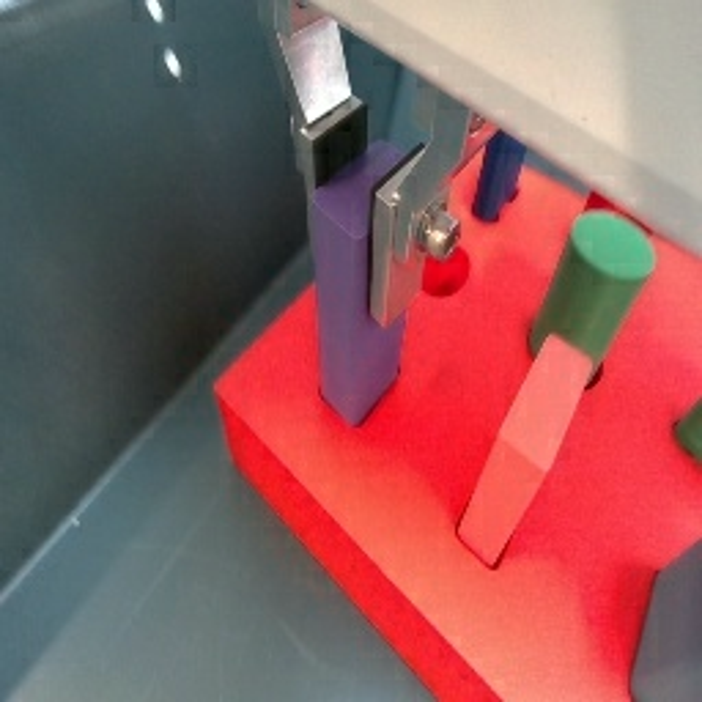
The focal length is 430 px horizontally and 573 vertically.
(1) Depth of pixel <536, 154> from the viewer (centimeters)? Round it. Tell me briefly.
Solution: The camera is 33 cm from pixel <536, 154>.
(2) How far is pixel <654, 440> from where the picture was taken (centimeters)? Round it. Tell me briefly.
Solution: The camera is 19 cm from pixel <654, 440>.
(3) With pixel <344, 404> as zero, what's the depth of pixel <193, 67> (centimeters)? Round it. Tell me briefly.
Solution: The gap is 4 cm.
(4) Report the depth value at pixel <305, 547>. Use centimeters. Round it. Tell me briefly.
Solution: Close to 21 cm.
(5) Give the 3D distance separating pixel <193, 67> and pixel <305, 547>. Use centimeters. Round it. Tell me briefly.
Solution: They're about 19 cm apart.
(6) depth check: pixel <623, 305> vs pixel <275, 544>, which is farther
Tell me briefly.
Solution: I think pixel <275, 544>.
